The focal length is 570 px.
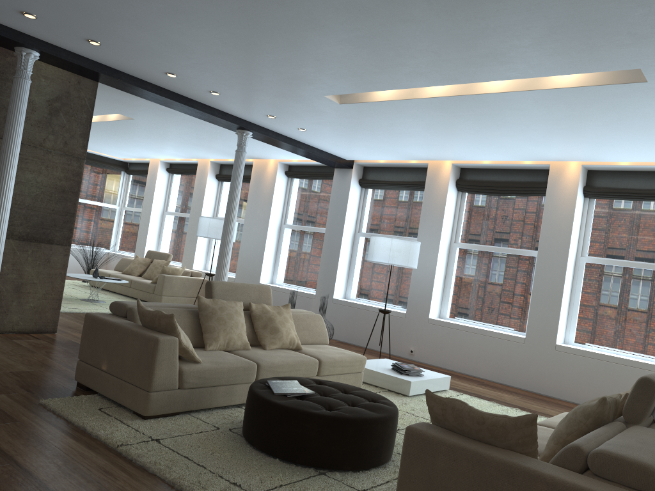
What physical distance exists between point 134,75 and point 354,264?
487cm

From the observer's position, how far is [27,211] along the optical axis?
604 cm

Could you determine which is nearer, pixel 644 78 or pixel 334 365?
pixel 644 78

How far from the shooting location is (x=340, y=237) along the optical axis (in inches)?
378

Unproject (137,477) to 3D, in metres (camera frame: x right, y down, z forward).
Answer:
(-1.00, 1.22, 2.98)

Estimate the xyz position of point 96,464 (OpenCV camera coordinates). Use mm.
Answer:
(-1250, 1184, 3066)

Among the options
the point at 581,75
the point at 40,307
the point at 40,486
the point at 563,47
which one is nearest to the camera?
the point at 40,486

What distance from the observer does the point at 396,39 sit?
168 inches

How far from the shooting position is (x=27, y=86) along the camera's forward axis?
565 centimetres

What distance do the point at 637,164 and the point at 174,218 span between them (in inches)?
380

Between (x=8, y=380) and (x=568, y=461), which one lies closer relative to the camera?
(x=568, y=461)

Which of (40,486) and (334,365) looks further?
(334,365)

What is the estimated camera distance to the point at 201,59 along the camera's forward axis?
5403mm

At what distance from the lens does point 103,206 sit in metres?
14.2

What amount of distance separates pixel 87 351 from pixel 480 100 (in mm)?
4075

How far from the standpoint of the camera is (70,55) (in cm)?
580

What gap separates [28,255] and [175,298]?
4361 millimetres

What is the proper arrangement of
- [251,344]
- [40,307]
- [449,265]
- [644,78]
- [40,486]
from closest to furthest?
[40,486]
[644,78]
[251,344]
[40,307]
[449,265]

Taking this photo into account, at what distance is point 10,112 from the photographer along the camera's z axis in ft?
18.3

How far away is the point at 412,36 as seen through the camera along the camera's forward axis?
13.6 feet

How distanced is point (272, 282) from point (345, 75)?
6250 millimetres

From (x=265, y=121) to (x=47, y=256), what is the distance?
317 cm

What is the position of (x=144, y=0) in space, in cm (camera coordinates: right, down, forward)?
(-137, -183, 424)
